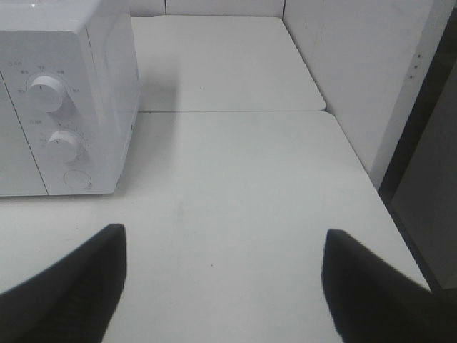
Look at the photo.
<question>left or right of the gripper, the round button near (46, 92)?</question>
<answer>To center on the round button near (46, 92), the arm must translate left.</answer>
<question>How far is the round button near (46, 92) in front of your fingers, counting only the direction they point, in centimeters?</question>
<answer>The fingertips would draw level with the round button near (46, 92) after a forward move of 28.8 centimeters.</answer>
